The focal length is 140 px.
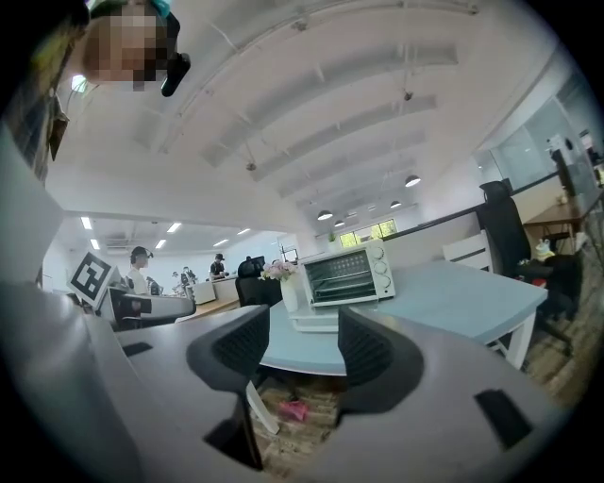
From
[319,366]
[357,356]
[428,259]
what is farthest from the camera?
[428,259]

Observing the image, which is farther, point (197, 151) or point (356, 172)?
point (356, 172)

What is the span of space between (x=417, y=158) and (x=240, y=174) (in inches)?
222.08

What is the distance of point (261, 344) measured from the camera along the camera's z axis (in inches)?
3.19

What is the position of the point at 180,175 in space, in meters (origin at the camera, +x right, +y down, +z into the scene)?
(-2.501, -1.299, 2.230)

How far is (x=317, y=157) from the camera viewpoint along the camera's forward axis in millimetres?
3593

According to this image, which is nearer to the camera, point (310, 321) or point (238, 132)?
point (310, 321)

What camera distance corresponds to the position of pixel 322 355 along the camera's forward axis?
328mm

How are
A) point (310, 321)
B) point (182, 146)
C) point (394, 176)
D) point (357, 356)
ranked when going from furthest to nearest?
point (394, 176)
point (182, 146)
point (310, 321)
point (357, 356)

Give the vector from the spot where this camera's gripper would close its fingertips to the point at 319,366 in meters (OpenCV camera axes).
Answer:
(0.049, 0.277, 0.190)

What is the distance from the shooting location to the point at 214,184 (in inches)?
116.29

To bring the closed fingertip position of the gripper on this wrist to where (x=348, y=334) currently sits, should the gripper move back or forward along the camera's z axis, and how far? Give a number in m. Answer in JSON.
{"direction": "back", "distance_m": 0.030}

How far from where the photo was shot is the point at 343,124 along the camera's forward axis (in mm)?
2710

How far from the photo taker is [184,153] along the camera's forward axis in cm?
217.3

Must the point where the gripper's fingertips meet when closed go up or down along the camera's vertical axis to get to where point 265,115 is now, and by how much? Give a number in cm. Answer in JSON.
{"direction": "up", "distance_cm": 230.1}

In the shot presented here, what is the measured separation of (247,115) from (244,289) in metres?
2.817

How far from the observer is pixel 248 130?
2243mm

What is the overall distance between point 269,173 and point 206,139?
1.927 m

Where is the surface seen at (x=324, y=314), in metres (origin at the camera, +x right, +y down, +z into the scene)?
(0.096, 0.348, 0.609)

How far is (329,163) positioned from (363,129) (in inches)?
52.82

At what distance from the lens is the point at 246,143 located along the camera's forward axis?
2424 mm

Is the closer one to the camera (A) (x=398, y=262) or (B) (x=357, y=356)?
(B) (x=357, y=356)

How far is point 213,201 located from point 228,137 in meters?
1.462

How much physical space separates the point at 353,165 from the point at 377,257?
14.314ft

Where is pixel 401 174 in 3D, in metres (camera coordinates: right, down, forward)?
(3.582, -2.390, 4.327)

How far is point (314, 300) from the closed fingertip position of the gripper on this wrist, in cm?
65.3

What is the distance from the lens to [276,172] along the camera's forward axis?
151.58 inches
